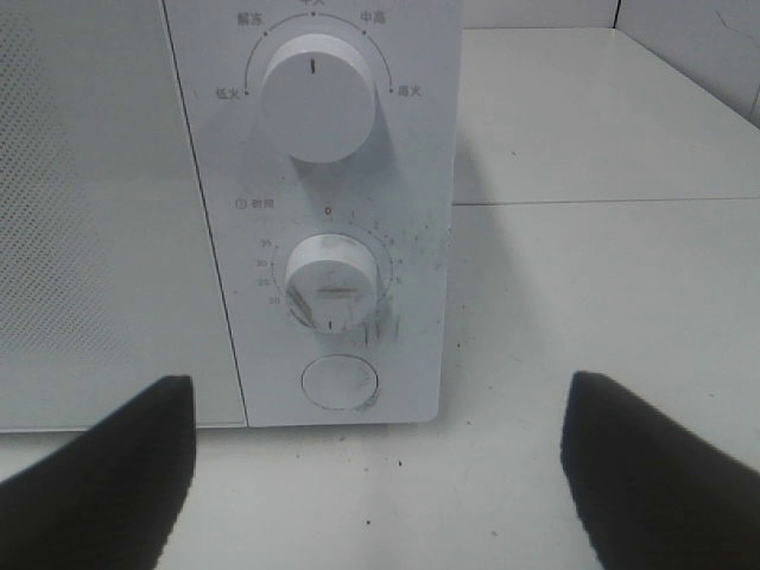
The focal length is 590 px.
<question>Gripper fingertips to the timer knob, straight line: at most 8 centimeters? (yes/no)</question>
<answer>No</answer>
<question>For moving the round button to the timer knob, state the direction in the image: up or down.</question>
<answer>up</answer>
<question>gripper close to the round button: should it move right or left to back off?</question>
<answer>right</answer>
